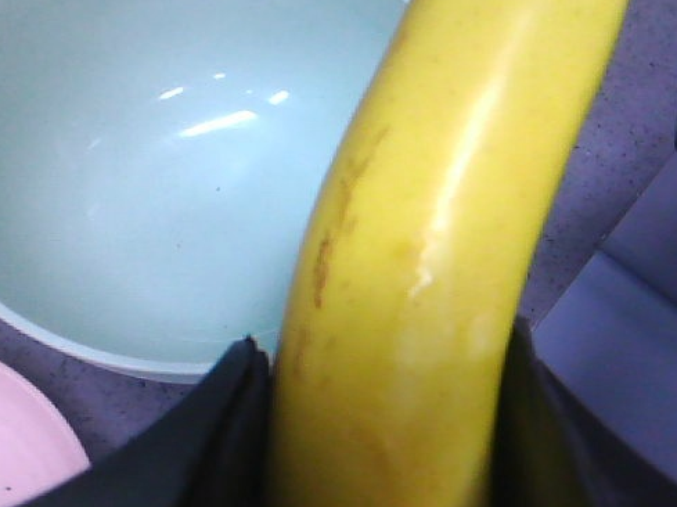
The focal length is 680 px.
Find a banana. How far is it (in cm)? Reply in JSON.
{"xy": [440, 184], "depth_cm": 10.2}
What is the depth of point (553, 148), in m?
0.110
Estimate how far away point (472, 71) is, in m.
0.107
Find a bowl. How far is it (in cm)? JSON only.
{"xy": [154, 96], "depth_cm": 32.5}
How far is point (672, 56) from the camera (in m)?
0.442
